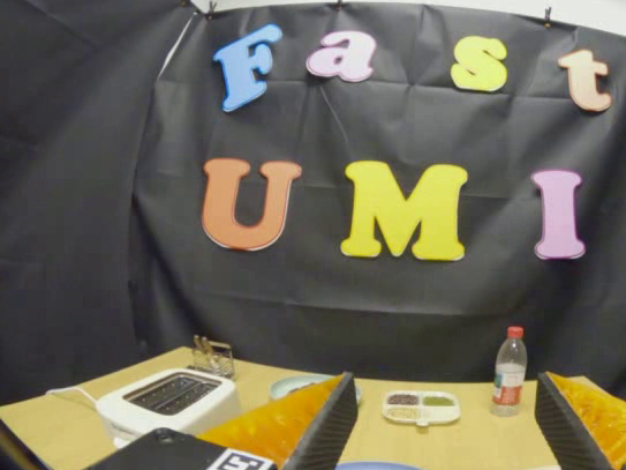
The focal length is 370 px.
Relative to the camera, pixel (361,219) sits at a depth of 106.7 centimetres.
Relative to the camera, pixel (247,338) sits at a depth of 109.6 centimetres.
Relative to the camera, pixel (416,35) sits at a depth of 107.5 centimetres.
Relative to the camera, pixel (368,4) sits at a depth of 112.9 centimetres.
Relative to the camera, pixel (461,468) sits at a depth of 45.1 centimetres.
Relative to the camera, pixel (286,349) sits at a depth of 106.8 centimetres.
